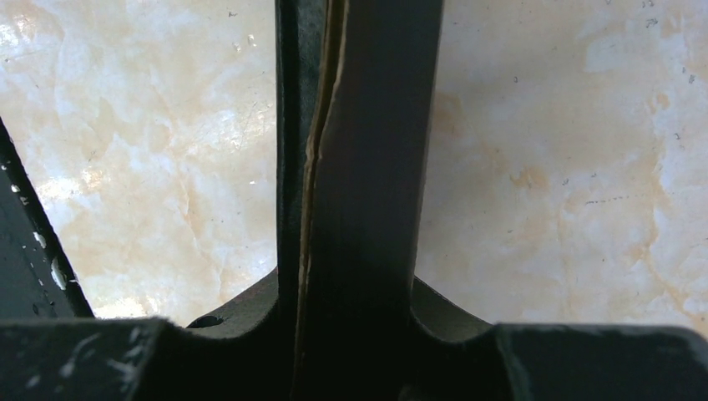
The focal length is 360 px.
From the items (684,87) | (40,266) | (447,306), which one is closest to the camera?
(447,306)

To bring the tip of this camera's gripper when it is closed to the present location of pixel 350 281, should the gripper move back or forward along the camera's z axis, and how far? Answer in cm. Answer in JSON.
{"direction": "back", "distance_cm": 8.7}

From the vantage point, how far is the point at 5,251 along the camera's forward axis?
162mm

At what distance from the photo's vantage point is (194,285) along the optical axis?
165 millimetres

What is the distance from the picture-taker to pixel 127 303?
0.550 feet

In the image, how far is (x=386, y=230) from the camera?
61 millimetres

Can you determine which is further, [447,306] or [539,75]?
[539,75]

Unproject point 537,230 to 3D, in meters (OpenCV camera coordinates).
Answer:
(0.080, 0.012, 0.156)

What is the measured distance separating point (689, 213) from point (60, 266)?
0.920 feet

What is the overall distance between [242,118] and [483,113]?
0.099 m

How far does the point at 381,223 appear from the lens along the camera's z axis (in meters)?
0.060

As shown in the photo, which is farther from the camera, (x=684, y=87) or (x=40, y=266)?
(x=40, y=266)

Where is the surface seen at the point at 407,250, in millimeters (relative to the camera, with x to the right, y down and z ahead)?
(9, 8, 63)

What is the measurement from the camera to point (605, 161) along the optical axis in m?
0.149

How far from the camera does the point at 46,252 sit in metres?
0.162

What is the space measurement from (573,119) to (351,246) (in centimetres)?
13.1

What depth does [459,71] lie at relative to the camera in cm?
14.3

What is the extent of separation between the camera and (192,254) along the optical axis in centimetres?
16.2

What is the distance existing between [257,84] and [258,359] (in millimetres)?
112

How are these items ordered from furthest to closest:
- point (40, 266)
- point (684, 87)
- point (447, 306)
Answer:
1. point (40, 266)
2. point (684, 87)
3. point (447, 306)

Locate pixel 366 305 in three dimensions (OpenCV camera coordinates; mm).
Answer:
(2, 18, 63)

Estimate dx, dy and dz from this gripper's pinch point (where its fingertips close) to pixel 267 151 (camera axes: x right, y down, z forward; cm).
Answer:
(-3.2, -4.2, 0.2)

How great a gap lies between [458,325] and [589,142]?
0.118 metres

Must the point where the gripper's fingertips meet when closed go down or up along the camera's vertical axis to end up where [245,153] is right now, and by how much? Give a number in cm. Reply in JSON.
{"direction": "up", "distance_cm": 4.1}

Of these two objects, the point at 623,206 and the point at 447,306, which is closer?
the point at 447,306

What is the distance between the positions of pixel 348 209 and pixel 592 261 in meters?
0.148

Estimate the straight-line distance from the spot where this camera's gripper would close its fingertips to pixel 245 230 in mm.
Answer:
46
